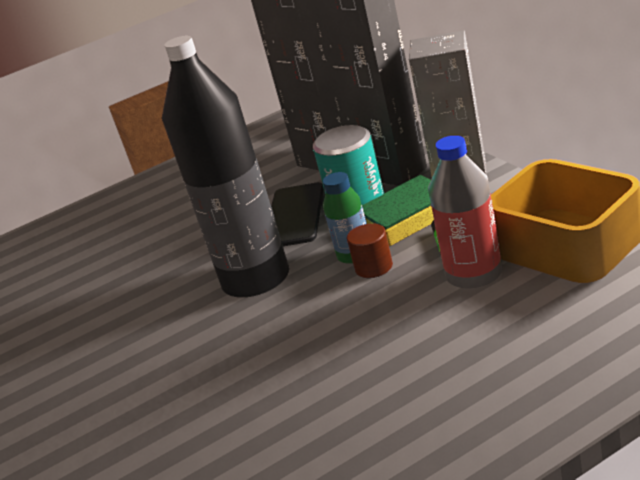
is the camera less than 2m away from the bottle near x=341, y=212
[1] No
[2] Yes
2
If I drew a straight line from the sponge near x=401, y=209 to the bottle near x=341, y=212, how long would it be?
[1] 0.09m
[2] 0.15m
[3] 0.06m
1
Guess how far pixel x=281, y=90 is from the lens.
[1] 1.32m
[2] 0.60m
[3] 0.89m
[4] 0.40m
1
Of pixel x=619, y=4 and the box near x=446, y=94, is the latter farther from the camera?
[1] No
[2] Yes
1
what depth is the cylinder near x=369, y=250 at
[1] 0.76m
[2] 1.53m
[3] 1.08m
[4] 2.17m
3
